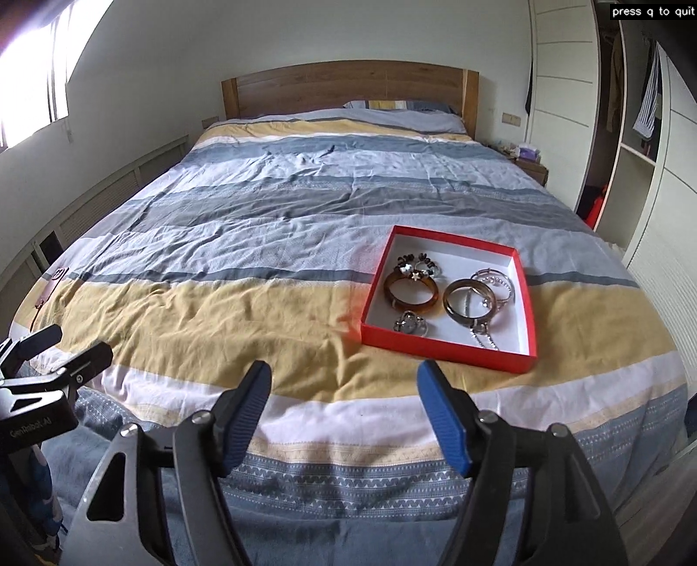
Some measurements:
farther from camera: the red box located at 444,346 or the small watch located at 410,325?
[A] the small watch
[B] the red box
A
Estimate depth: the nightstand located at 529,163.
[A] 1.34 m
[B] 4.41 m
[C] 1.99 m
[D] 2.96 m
A
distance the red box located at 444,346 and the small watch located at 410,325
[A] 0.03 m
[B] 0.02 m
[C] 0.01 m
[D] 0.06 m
D
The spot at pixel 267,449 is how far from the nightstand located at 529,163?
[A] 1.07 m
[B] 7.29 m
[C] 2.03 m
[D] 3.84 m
C
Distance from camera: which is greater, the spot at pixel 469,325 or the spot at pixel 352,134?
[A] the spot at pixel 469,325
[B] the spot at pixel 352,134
B
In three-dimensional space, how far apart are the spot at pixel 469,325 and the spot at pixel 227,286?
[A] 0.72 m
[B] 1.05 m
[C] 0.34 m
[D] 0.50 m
C
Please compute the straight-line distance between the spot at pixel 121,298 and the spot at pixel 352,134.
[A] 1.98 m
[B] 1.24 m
B
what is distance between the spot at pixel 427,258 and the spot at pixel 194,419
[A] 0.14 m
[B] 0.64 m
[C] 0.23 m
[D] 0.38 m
D
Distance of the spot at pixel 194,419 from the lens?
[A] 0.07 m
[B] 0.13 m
A
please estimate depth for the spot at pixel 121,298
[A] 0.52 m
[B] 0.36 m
B
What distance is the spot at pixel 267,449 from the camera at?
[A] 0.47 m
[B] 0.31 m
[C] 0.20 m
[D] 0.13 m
C
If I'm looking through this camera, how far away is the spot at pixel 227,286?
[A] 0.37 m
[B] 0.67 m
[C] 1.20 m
A
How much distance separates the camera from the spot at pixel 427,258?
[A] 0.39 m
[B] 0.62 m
A
